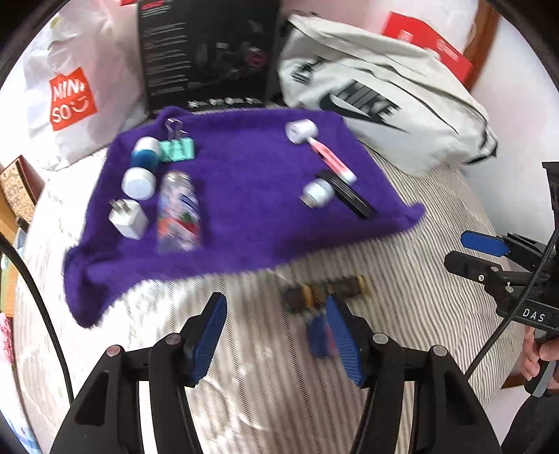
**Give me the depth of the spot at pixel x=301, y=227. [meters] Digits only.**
0.213

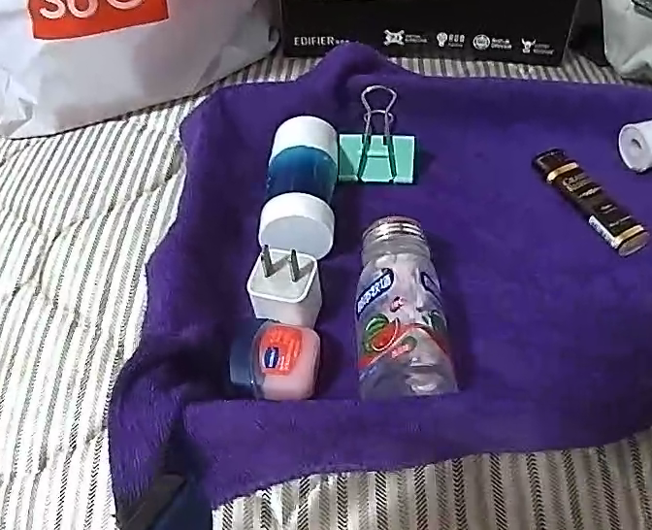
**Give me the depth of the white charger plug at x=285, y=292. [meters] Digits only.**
0.253

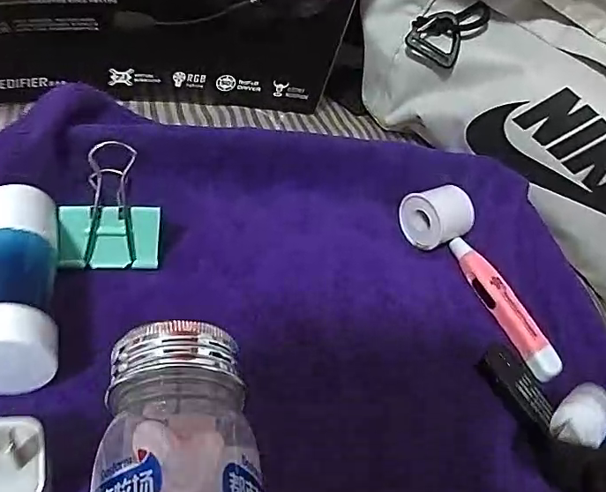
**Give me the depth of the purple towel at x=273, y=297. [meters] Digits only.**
0.232

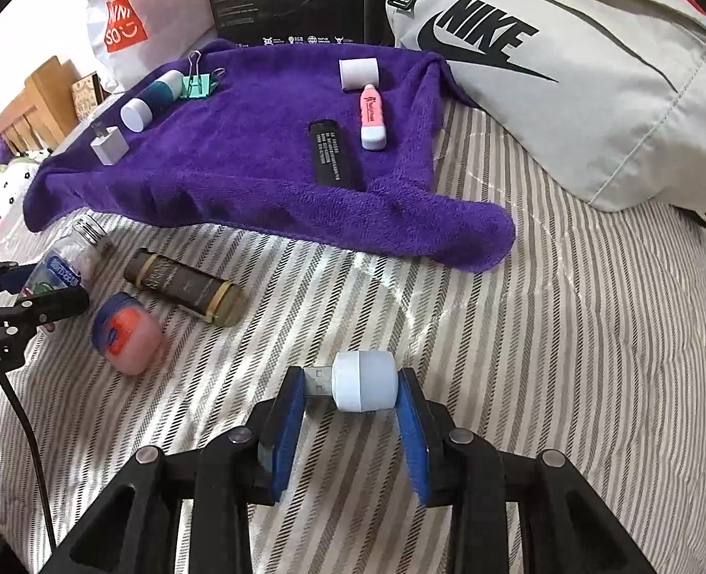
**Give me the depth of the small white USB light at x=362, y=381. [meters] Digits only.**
0.105

